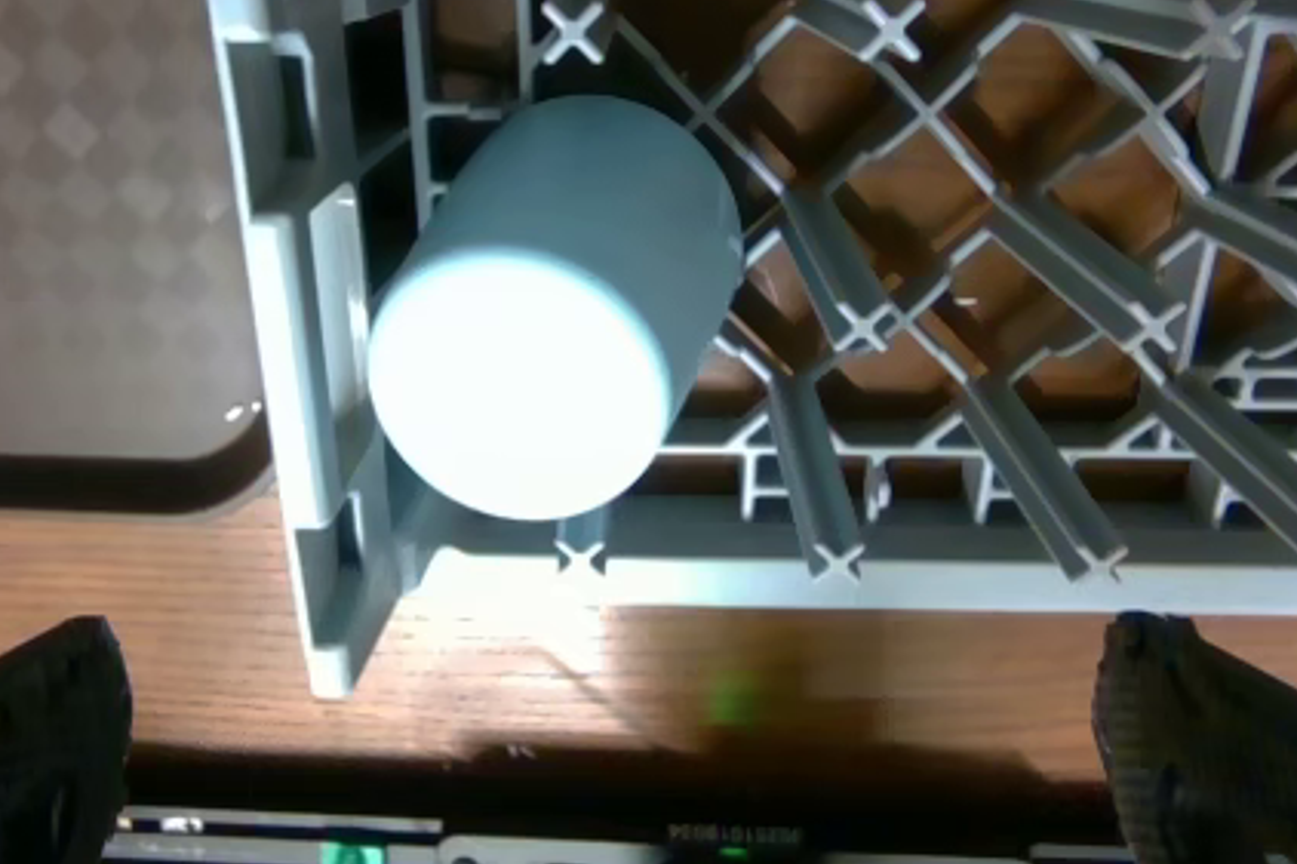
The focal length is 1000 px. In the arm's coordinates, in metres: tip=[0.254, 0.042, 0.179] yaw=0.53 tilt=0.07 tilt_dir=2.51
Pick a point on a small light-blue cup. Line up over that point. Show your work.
Small light-blue cup: pixel (536, 324)
Where the gripper would land: (606, 362)
Offset right in the image ≈ -0.013 m
Offset up in the image ≈ 0.006 m
Image right, in the arm's axes = (cos(yaw), sin(yaw)) = (cos(0.53), sin(0.53)) = (0.863, 0.506)
Image up, in the arm's axes = (-sin(yaw), cos(yaw)) = (-0.506, 0.863)
Move = offset right × image right + offset up × image up = -0.013 × (0.863, 0.506) + 0.006 × (-0.506, 0.863) = (-0.014, -0.001) m
Target = tip + move = (0.254, 0.042) + (-0.014, -0.001) = (0.240, 0.041) m
Length of the move = √((-0.014)² + (-0.001)²) = 0.014 m
Lined up before the move (within 0.02 m)? 0.014 < 0.02, so yes
